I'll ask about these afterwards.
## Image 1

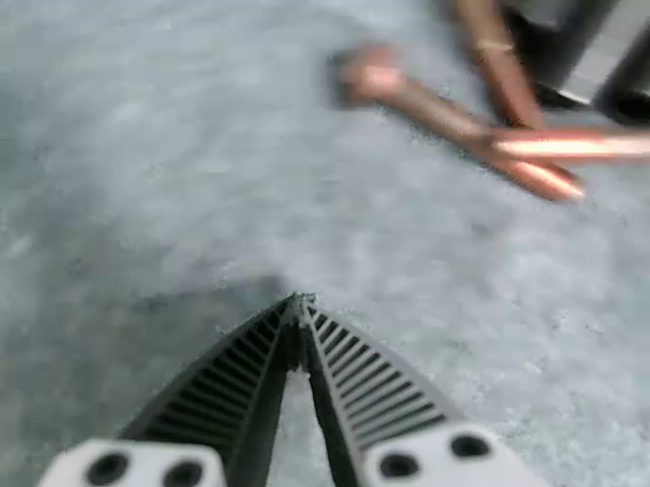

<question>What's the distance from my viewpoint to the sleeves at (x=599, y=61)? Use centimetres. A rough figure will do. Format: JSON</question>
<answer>{"estimate_cm": 13}</answer>
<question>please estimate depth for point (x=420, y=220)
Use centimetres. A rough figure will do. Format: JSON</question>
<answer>{"estimate_cm": 13}</answer>
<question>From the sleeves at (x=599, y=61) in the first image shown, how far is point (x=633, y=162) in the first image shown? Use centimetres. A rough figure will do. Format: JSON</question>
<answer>{"estimate_cm": 3}</answer>
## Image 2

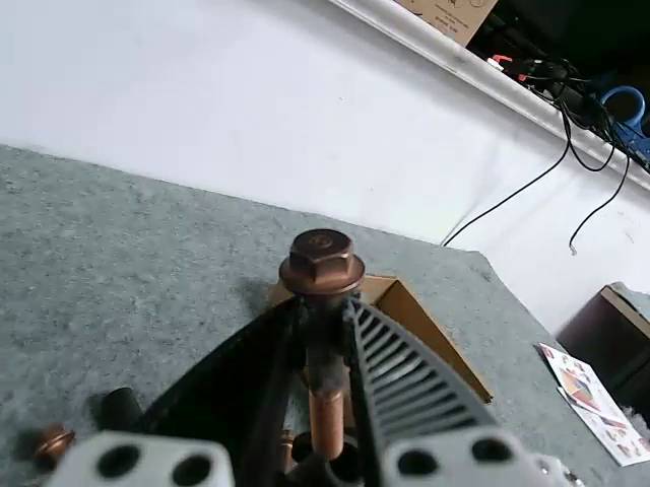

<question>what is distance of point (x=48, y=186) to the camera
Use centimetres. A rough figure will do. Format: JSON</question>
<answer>{"estimate_cm": 40}</answer>
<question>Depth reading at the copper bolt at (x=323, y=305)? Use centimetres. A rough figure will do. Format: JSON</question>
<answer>{"estimate_cm": 11}</answer>
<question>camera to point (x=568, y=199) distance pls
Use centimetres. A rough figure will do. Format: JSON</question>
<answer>{"estimate_cm": 83}</answer>
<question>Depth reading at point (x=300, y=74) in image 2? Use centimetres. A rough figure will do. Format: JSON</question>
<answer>{"estimate_cm": 48}</answer>
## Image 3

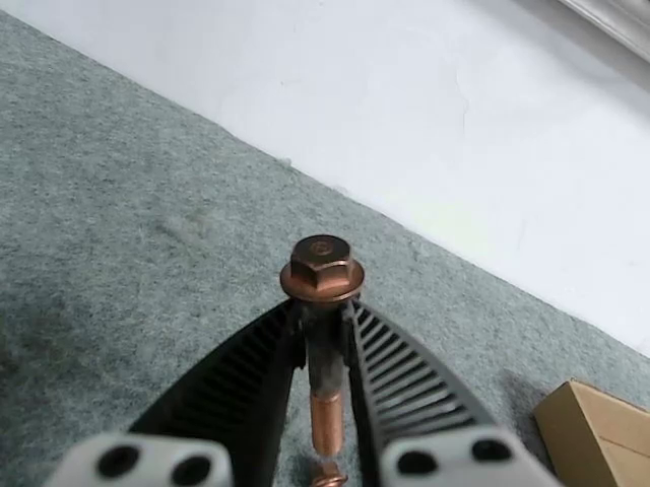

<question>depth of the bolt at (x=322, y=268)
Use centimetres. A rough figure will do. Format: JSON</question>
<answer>{"estimate_cm": 12}</answer>
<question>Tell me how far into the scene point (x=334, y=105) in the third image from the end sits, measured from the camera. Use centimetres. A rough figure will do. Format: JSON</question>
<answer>{"estimate_cm": 14}</answer>
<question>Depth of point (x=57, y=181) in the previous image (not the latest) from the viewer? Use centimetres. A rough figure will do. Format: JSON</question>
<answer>{"estimate_cm": 41}</answer>
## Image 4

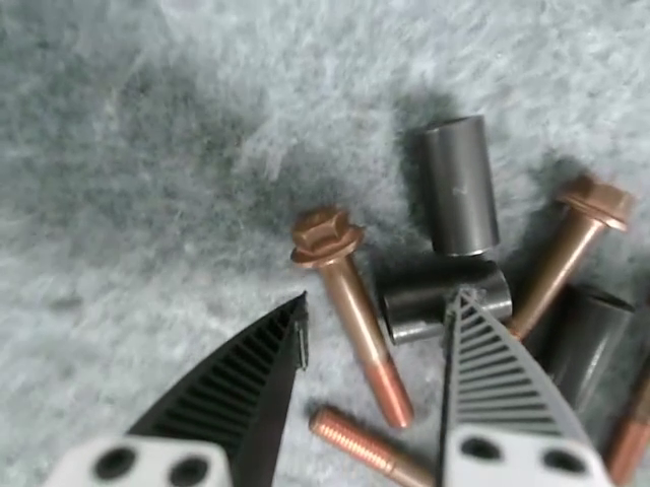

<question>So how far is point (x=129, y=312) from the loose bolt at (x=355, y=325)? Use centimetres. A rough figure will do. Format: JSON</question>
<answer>{"estimate_cm": 6}</answer>
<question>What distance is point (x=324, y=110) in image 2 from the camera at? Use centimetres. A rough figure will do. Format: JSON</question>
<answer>{"estimate_cm": 52}</answer>
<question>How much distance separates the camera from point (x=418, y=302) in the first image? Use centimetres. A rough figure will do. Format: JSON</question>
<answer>{"estimate_cm": 13}</answer>
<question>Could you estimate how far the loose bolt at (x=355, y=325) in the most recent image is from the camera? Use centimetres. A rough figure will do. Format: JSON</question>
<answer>{"estimate_cm": 11}</answer>
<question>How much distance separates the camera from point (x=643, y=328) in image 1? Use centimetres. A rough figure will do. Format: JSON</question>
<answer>{"estimate_cm": 13}</answer>
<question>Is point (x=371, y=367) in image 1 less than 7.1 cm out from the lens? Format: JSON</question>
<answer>{"estimate": false}</answer>
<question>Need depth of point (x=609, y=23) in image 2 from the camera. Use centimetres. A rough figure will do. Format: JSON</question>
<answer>{"estimate_cm": 81}</answer>
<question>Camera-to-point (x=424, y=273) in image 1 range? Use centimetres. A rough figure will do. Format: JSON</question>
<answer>{"estimate_cm": 13}</answer>
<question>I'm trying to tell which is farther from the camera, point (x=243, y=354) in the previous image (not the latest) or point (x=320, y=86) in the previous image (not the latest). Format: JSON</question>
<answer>{"estimate": "point (x=320, y=86) in the previous image (not the latest)"}</answer>
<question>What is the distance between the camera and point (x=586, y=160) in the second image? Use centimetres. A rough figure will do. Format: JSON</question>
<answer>{"estimate_cm": 76}</answer>
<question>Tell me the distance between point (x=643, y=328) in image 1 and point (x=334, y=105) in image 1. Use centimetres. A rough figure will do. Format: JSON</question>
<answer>{"estimate_cm": 11}</answer>
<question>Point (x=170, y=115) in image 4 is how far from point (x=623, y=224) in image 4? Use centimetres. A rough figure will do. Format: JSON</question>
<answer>{"estimate_cm": 10}</answer>
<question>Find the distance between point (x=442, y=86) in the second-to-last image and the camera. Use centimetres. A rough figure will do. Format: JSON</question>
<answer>{"estimate_cm": 41}</answer>
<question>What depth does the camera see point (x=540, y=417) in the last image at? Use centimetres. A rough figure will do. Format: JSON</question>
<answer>{"estimate_cm": 8}</answer>
